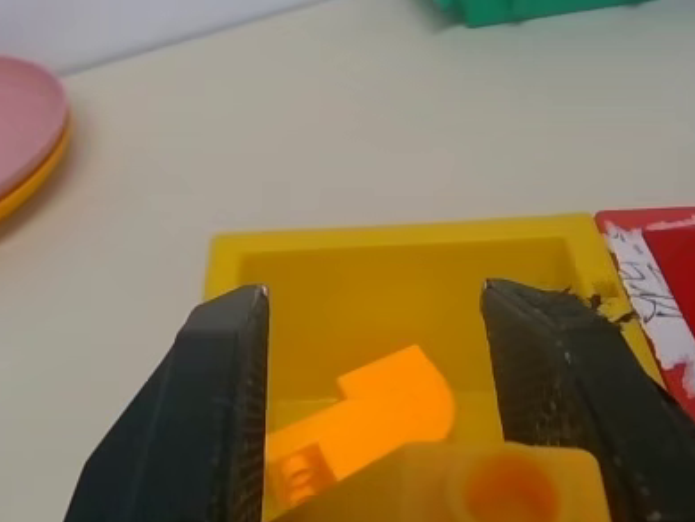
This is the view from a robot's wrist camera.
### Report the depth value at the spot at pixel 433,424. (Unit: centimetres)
Roughly 21.3 centimetres.

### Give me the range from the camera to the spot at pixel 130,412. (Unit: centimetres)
7.0 centimetres from the camera.

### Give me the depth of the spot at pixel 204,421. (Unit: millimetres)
68 millimetres, roughly.

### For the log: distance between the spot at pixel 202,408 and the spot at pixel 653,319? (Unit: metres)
That's roughly 0.152 metres.

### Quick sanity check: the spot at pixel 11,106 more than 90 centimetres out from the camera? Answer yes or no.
No

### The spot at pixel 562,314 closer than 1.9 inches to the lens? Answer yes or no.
No

